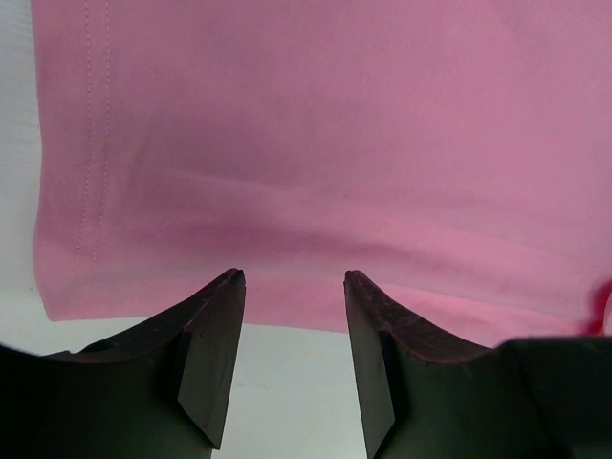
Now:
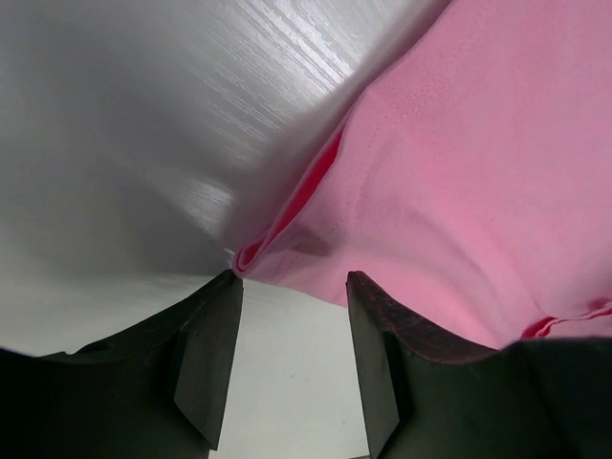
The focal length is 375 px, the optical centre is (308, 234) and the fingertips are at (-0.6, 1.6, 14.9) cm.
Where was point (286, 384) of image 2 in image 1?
[240, 394]
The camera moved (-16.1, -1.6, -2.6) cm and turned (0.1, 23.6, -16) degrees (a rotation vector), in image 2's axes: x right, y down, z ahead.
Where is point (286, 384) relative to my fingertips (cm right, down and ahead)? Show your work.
Same point in image 1: (240, 394)
Lens distortion: small
With the camera's turn undone = (240, 394) rotated by (-0.1, -23.6, 16) degrees = (2, 374)
Disparity in x = 2 − 286 = -284 px
Pixels from centre = 2 − 308 = -306 px
Depth = (focal length × move right − pixels from centre × move ahead) ÷ disparity = (375 × (-16.1) − (-306) × (-2.6)) ÷ (-284) = (-6037.5 − 795.6) ÷ (-284) = -6833.1 ÷ (-284) = 24.1 cm
Right of the camera = (x − centre x) × depth ÷ focal length = (286 − 308) × 24.1 ÷ 375 = -1.4 cm
Down from the camera = (y − centre y) × depth ÷ focal length = (384 − 234) × 24.1 ÷ 375 = 9.6 cm
Offset = (right, down, depth) − fingertips = (-1.4, 9.6, 24.1) − (-0.6, 1.6, 14.9) = (-0.8, 8.0, 9.2) cm
Between the fingers? no
